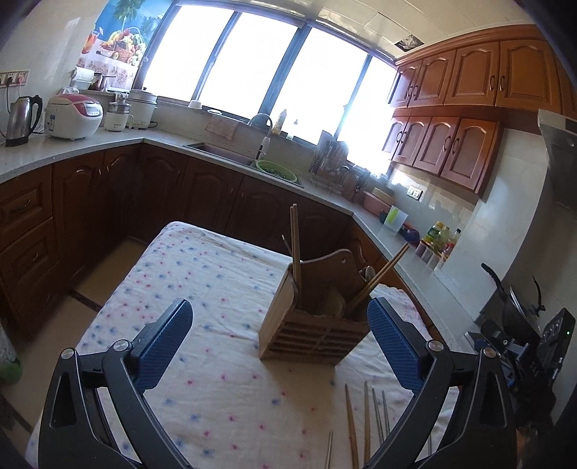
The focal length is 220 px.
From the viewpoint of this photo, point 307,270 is 30 centimeters away.
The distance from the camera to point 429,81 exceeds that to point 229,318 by 62 centimeters.
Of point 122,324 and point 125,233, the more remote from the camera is point 125,233.
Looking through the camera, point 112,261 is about 115 centimeters away.
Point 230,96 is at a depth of 167 centimeters.
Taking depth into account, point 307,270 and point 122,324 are 28 centimeters apart.
